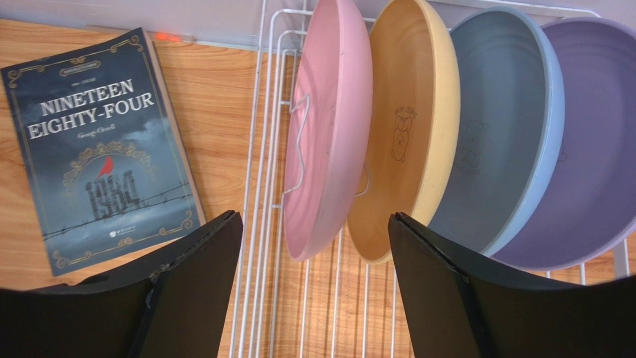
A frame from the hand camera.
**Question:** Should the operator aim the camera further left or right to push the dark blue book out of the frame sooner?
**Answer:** Right.

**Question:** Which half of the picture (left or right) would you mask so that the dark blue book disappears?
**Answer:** Left.

